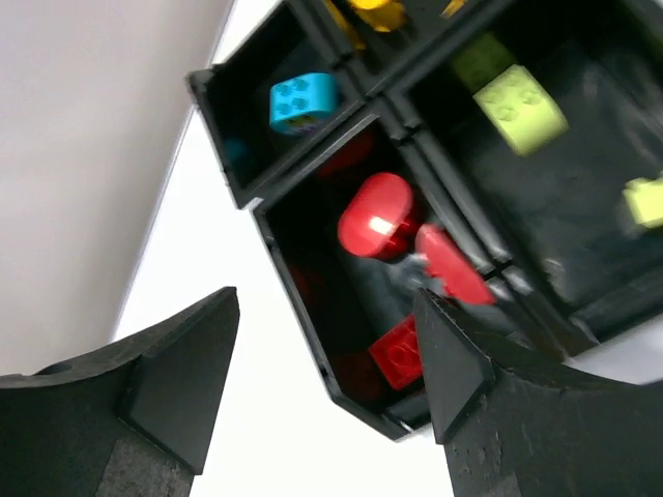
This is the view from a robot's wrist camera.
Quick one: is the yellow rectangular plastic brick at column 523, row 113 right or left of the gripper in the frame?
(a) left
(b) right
(b)
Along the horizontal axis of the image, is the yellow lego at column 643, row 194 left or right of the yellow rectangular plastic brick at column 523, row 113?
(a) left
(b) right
(b)
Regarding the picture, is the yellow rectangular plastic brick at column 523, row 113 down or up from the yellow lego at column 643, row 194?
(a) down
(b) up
(b)
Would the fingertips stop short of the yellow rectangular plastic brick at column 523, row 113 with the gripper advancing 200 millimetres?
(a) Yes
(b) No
(b)
